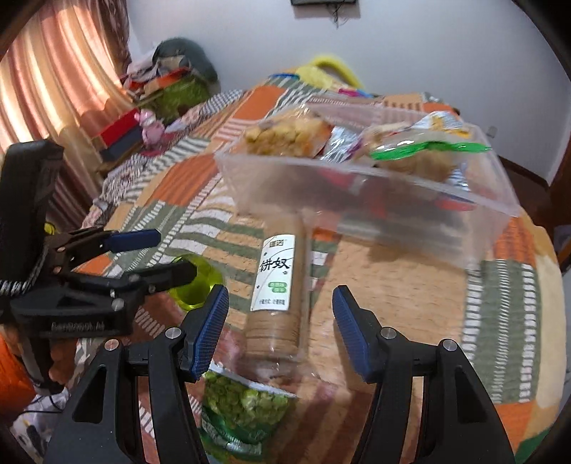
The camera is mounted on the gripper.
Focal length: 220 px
Need depth of the surface at (226, 265) from the camera. A rough figure will do.
About 20 cm from the camera.

Need depth of the surface at (116, 137) from the camera. A rough figure will do.
About 81 cm from the camera.

Need depth of the surface at (341, 358) from the camera. A rough figure will do.
About 12 cm from the camera.

Need depth of the surface at (235, 352) from the camera. A rough figure will do.
About 14 cm from the camera.

Need depth of the surface at (394, 342) from the camera. A rough figure will do.
About 7 cm from the camera.

Need depth of the surface at (442, 194) from the camera. A rough figure will do.
About 11 cm from the camera.

